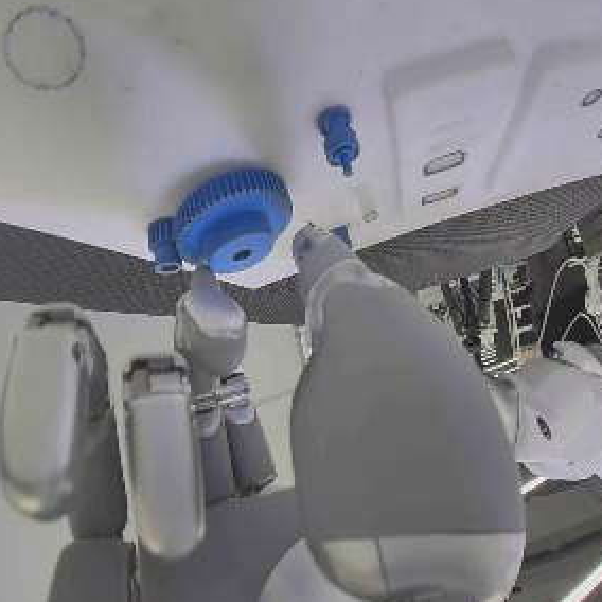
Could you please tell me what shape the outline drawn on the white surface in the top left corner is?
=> A circle.
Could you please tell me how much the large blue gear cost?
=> I'm sorry, but I can't tell the gear's price from the photo.
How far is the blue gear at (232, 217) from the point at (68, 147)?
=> 75 millimetres.
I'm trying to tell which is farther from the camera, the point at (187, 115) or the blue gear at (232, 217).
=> The blue gear at (232, 217).
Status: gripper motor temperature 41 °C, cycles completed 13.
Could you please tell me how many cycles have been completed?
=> 13 cycles.
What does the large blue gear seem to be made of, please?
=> It seems to be made of plastic.
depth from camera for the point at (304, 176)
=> 144 millimetres.
